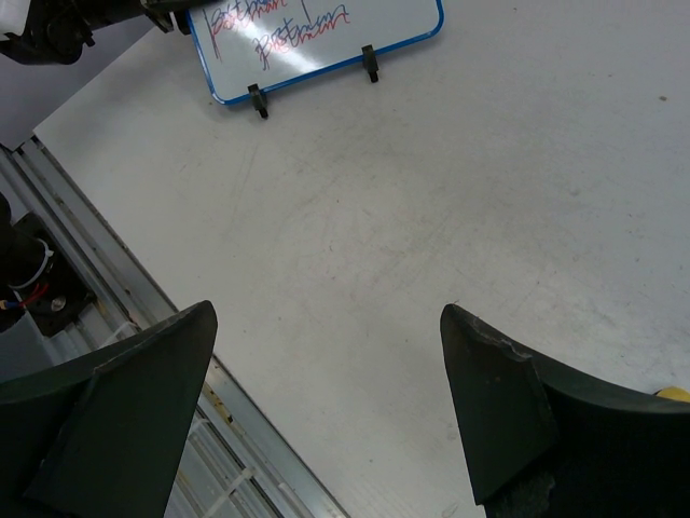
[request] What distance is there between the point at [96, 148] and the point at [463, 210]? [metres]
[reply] roughly 0.526 m
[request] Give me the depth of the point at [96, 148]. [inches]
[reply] roughly 23.8 in
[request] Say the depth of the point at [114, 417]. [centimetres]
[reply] roughly 8.5 cm
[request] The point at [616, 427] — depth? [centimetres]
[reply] roughly 5.6 cm
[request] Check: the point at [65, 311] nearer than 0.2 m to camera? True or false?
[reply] false
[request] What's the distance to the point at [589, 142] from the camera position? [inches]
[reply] roughly 16.1 in
